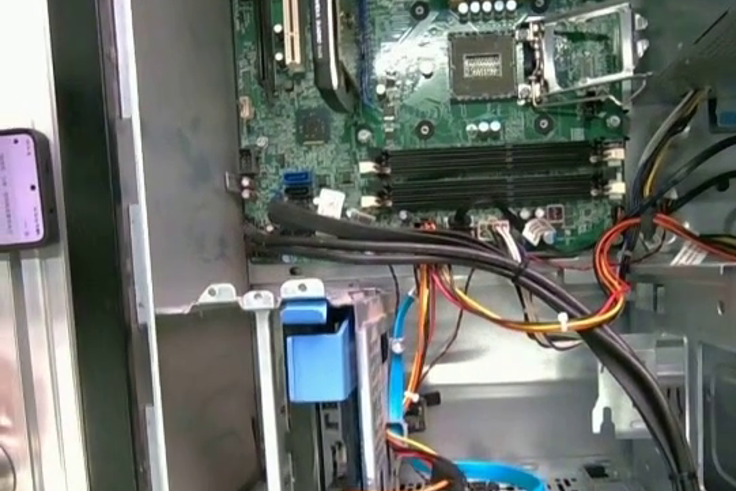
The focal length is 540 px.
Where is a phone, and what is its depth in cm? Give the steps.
Location: (29, 214)
Edge pixels: (29, 129), (29, 248)
Apparent size = 248 − 129 = 119 px
True size ≈ 7.9 cm
Distance from the camera = focal length × true size ÷ apparent size = 540 × 7.9 ÷ 119 = 35.8 cm
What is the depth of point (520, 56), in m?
0.34
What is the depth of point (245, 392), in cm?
34.8
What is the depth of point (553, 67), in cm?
32.7
